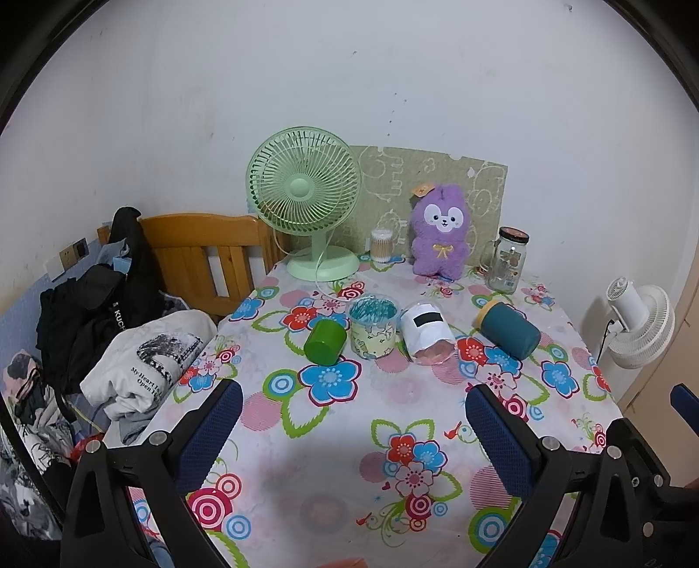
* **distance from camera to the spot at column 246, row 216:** 68.5 centimetres
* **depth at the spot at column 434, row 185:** 58.6 centimetres
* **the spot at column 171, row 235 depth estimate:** 73.4 centimetres
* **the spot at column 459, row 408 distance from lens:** 31.0 centimetres
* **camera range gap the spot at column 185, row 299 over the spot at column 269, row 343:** 46.6 centimetres
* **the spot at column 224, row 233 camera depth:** 70.5 centimetres
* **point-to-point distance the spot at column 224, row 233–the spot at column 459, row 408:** 73.4 centimetres
